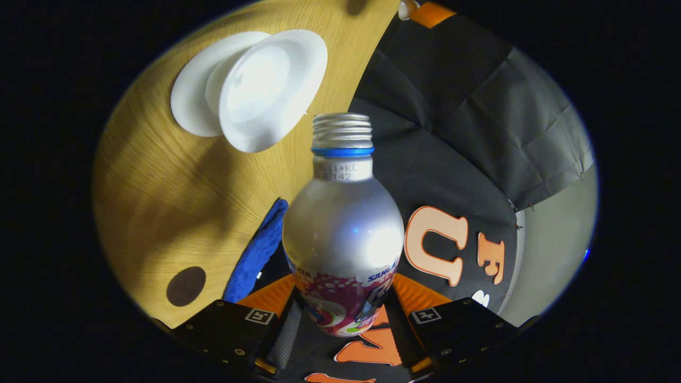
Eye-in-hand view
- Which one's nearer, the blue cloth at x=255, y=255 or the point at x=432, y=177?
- In the comparison between the blue cloth at x=255, y=255 and the point at x=432, y=177, the closer to the camera is the blue cloth at x=255, y=255.
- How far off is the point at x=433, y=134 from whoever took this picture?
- Relative to the camera, the point at x=433, y=134 sits at a depth of 581 millimetres.
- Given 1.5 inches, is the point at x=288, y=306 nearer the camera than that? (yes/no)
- No
